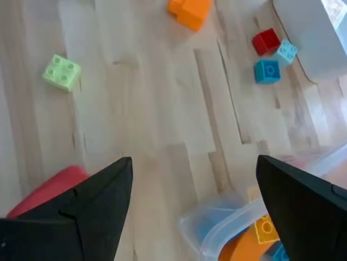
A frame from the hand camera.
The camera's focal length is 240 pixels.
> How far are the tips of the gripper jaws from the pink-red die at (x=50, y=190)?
Roughly 0.157 meters
